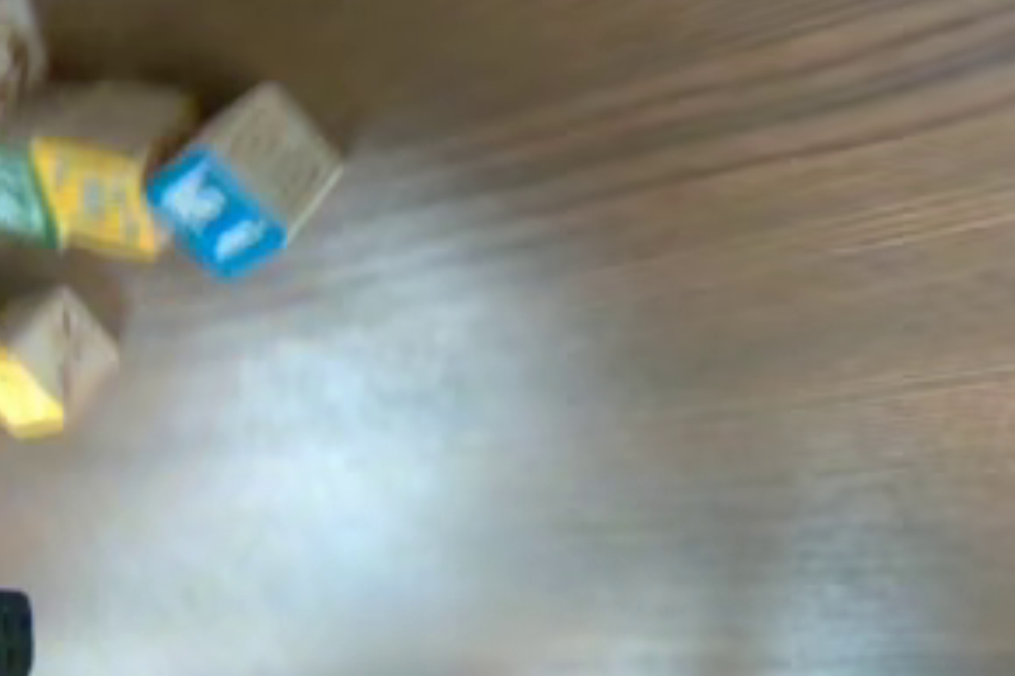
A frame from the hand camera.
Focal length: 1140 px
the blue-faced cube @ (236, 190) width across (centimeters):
4.4
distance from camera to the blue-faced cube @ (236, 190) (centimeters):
26.8
